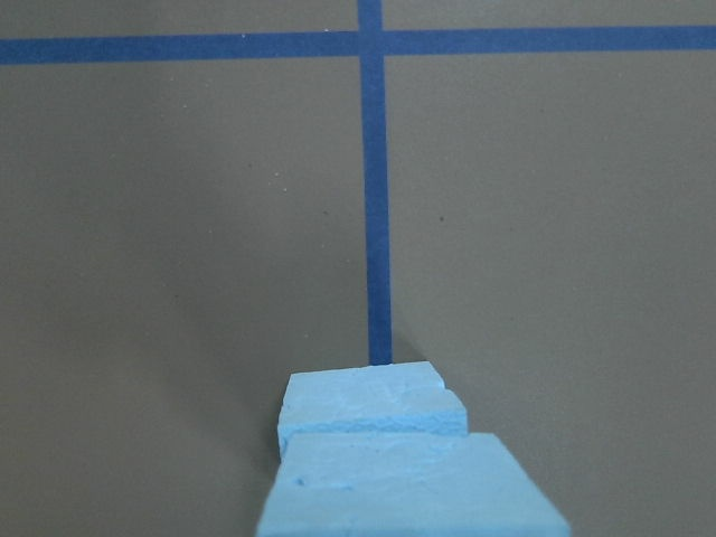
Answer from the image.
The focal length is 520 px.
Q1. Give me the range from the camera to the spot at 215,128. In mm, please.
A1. roughly 212 millimeters

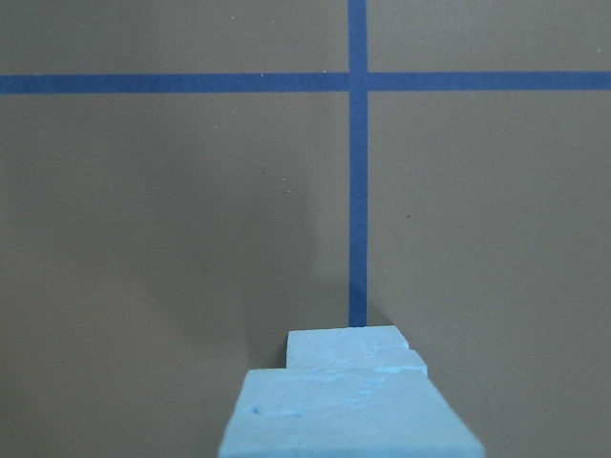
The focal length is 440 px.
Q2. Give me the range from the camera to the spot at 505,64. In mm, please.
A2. roughly 238 millimeters

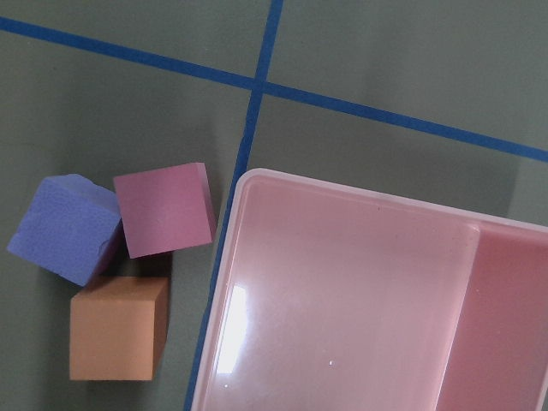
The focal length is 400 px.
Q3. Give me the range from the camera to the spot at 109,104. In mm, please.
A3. roughly 326 millimeters

